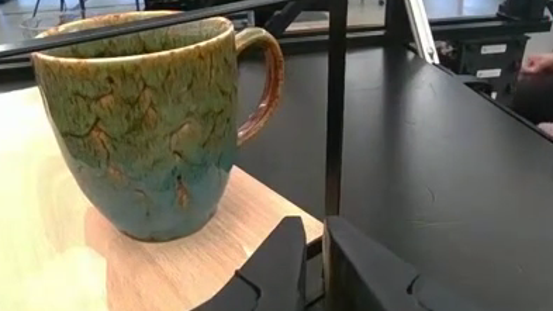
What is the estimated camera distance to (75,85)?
7.92 inches

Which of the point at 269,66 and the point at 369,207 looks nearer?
the point at 269,66

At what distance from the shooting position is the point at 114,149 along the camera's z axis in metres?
0.216

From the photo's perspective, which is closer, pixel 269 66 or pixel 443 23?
pixel 269 66

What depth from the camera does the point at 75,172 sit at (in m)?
0.241

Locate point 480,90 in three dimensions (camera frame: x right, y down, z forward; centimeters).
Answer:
(26.5, -8.4, 59.4)

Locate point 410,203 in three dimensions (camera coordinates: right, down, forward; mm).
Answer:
(111, 40, 380)

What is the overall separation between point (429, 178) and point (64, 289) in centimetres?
30.9

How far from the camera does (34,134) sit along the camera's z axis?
0.410 metres

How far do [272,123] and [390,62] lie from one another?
0.272 meters

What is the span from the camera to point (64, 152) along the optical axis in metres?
0.233

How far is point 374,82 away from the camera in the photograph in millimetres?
634

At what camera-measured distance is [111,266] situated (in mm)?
252

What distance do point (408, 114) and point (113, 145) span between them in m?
0.396

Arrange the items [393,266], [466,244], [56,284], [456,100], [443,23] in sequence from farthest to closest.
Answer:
[443,23] > [456,100] > [466,244] > [56,284] > [393,266]

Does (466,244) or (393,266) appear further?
(466,244)

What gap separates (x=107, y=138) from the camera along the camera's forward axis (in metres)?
0.213

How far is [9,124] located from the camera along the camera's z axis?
1.416 feet

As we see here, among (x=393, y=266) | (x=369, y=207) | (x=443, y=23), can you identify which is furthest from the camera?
(x=443, y=23)

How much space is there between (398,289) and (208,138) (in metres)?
0.175

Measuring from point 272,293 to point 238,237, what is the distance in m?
0.205

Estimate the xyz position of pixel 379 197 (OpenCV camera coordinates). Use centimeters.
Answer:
(8.7, 3.6, 38.8)

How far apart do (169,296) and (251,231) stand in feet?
0.207
